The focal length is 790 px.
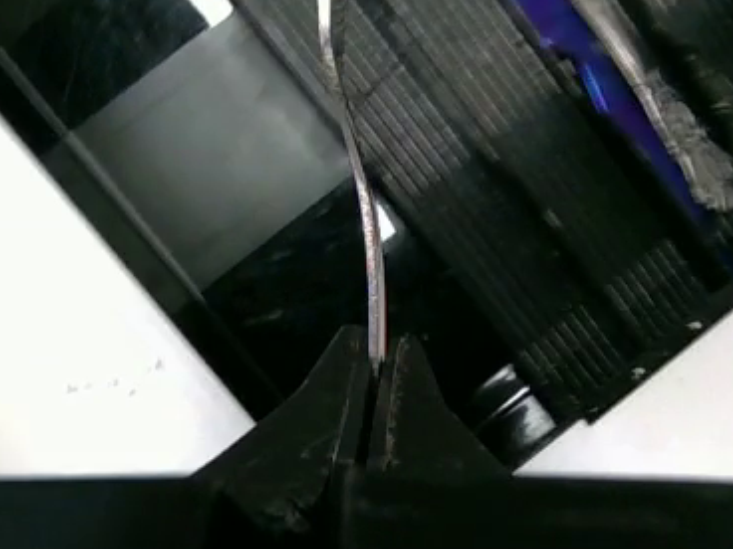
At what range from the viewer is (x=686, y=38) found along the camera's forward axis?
310mm

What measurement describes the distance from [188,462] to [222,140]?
0.432ft

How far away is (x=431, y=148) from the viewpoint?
1.030 ft

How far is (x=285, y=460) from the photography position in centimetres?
8.7

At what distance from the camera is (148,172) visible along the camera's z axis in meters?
0.313

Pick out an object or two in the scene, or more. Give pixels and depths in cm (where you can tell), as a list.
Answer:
- dark blue knife (572, 24): 30.7 cm
- silver fork (331, 6)

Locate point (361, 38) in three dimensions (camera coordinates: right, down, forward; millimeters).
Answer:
(-2, -93, 309)

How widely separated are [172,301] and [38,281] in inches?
2.08

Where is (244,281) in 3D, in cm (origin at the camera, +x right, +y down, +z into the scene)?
(-4.9, 0.3, 31.8)

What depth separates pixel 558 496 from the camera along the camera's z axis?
3.4 cm

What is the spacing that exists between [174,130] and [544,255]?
15.6cm

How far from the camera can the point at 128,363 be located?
32.0cm

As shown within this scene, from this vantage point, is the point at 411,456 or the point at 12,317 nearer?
the point at 411,456

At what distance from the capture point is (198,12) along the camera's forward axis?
12.10 inches

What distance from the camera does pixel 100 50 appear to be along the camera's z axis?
0.307 meters

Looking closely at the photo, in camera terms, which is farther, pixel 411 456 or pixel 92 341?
pixel 92 341

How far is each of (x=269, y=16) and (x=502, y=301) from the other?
0.477ft
